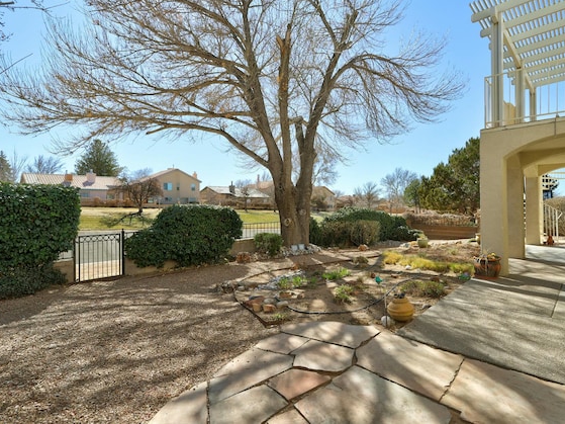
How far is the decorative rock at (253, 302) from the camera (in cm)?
444.5
